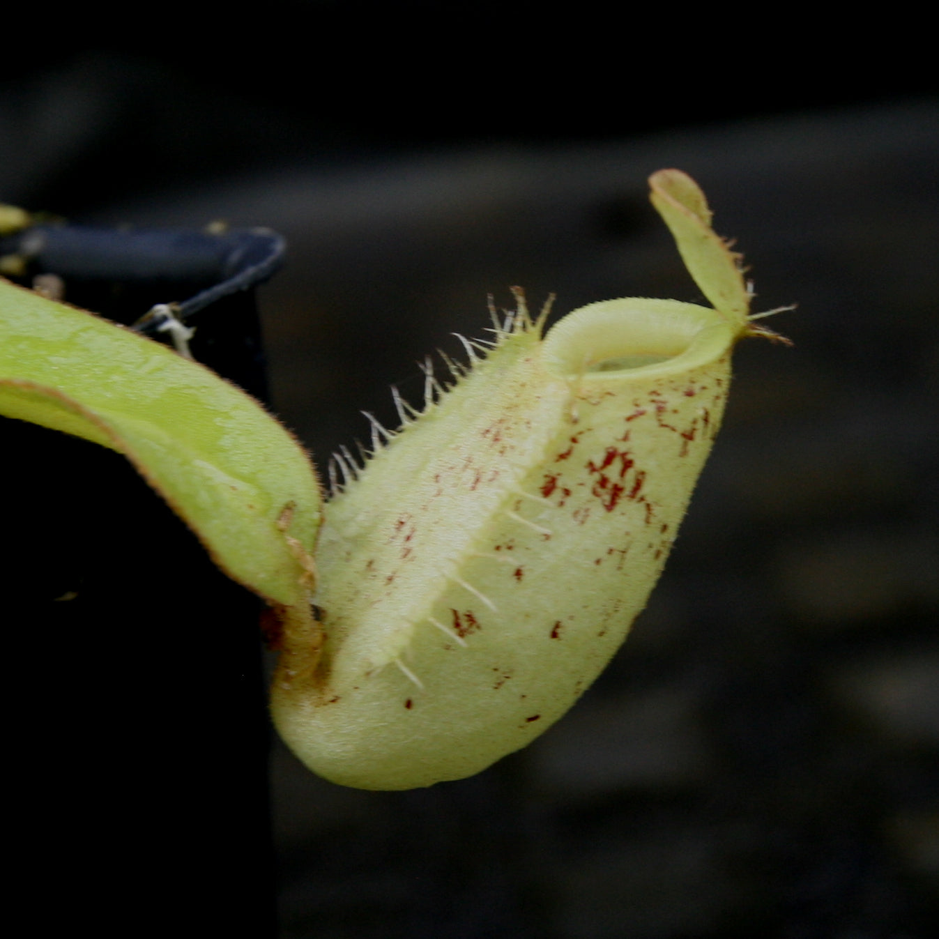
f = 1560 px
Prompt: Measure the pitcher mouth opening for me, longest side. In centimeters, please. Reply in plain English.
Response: I make the pitcher mouth opening about 1.2 centimetres.

